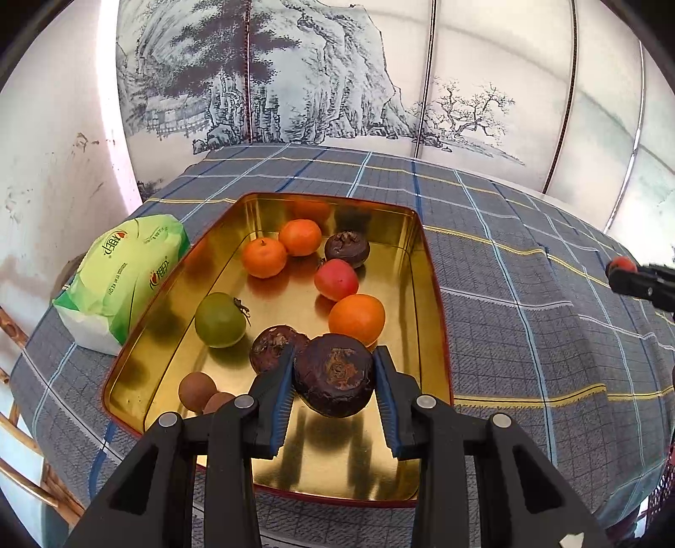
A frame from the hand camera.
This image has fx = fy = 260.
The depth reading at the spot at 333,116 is 61.6 centimetres.
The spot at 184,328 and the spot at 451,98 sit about 81.4 centimetres from each other.
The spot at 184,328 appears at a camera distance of 17.3 centimetres.
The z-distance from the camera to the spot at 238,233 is 24.2 centimetres.
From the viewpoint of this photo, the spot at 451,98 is 54.6 centimetres away.
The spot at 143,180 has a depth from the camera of 70.6 centimetres.
